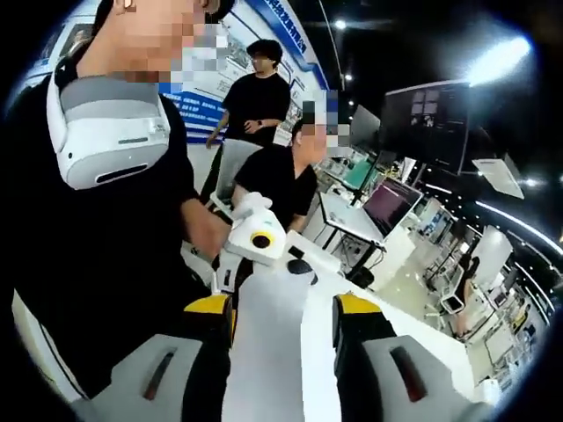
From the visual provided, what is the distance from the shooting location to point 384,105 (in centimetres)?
78.2

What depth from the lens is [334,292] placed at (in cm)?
50.6

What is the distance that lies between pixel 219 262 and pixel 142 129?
0.196 meters

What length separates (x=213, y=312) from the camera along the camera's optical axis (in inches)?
3.19

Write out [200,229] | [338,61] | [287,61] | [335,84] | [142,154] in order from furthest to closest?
1. [335,84]
2. [338,61]
3. [287,61]
4. [200,229]
5. [142,154]

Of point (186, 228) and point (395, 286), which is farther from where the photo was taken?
point (395, 286)

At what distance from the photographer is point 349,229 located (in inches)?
24.25

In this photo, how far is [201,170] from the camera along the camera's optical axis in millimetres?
1699

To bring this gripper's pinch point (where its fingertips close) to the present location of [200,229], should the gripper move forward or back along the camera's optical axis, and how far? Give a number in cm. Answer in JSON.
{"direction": "forward", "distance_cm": 21.8}

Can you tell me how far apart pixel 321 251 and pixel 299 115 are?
2980 millimetres

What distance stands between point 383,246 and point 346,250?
1775mm

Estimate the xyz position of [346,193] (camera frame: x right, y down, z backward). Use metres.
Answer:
(0.709, -0.221, -1.951)

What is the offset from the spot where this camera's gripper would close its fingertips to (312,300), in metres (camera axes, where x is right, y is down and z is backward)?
(0.070, 0.171, -0.316)

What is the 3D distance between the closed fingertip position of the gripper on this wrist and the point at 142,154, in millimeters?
223

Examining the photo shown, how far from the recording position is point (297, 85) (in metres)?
2.288

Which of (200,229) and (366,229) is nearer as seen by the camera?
(200,229)

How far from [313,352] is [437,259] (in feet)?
16.726

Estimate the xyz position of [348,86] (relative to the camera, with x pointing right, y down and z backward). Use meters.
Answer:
(1.513, -2.883, -3.261)

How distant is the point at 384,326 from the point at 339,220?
0.616m

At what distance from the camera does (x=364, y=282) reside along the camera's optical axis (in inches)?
62.33

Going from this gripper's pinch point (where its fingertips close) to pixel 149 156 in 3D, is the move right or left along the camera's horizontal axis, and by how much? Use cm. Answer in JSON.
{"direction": "left", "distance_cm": 18.1}

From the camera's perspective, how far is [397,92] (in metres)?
0.651

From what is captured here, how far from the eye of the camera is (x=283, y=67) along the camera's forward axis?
5.742 feet

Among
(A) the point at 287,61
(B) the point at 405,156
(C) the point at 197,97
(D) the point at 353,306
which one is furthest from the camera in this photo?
(A) the point at 287,61

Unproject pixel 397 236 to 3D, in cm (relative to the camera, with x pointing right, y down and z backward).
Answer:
(129.3, 25.9, -177.8)

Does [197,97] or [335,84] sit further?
[335,84]

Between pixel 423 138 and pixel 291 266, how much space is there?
683 millimetres
